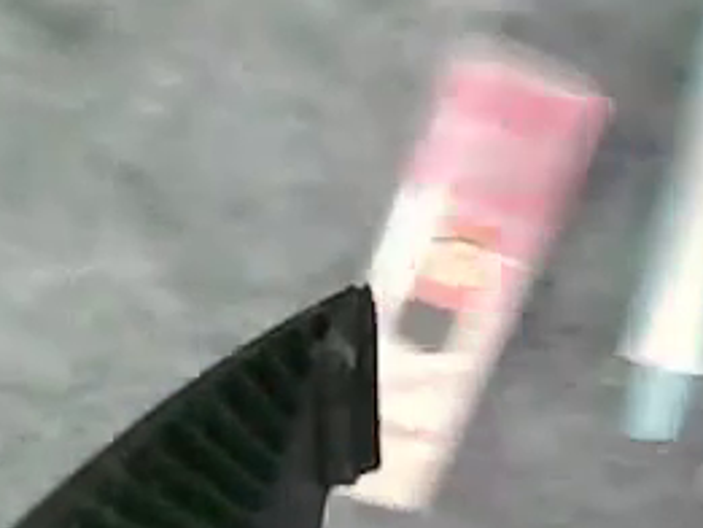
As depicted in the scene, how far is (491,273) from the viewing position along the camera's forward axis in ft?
0.495

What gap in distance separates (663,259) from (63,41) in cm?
8.3

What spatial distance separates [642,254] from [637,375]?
1.9cm

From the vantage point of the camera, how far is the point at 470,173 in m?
0.146

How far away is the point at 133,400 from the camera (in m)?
0.177

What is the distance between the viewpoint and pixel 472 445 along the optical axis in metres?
0.176

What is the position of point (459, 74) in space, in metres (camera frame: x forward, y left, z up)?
(0.153, -0.014, 0.024)

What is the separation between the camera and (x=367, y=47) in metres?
0.153

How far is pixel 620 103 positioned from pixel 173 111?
58 mm

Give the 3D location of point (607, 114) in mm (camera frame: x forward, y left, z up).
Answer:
(154, -33, 19)

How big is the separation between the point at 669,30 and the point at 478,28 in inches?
0.96

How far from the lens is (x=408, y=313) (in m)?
0.154

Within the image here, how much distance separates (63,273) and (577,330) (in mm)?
70

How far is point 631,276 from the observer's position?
163mm

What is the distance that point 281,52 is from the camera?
15.4cm

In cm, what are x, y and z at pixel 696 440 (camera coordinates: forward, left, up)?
(17.3, -4.9, -2.5)

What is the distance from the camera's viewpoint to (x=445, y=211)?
148mm
